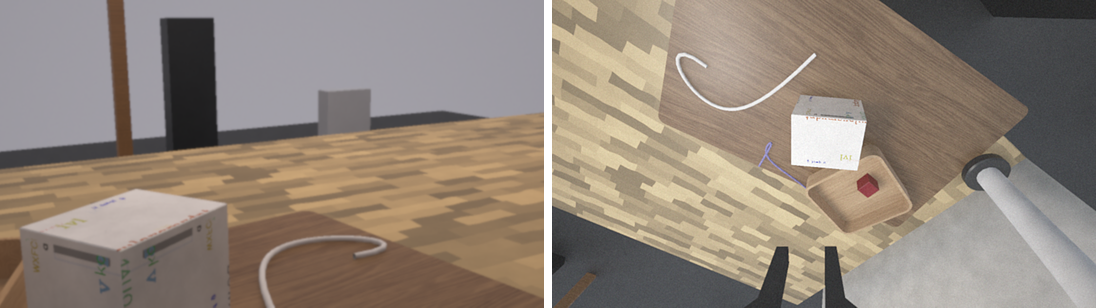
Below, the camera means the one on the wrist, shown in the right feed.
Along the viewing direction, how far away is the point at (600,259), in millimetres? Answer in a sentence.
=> It's roughly 1960 mm from the lens.
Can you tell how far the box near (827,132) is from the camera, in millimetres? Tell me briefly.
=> Close to 354 mm.
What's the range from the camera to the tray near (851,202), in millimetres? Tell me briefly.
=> 563 mm.
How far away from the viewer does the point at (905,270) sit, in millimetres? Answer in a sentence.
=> Its depth is about 712 mm.
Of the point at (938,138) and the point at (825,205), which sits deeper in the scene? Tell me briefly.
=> Looks like the point at (825,205).
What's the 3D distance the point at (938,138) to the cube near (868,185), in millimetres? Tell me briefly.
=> Straight line: 175 mm.
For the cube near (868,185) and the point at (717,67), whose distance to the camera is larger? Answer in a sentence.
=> The cube near (868,185) is the more distant one.
